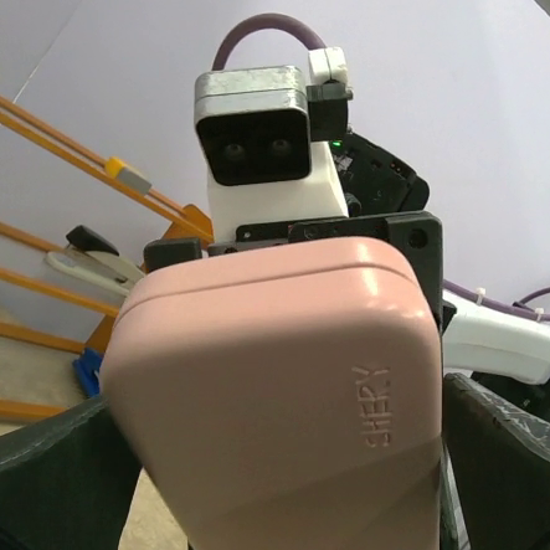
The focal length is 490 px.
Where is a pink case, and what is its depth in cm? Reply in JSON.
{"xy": [272, 375], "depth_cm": 9.1}
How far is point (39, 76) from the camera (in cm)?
74.3
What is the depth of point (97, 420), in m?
0.103
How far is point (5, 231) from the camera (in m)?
0.587
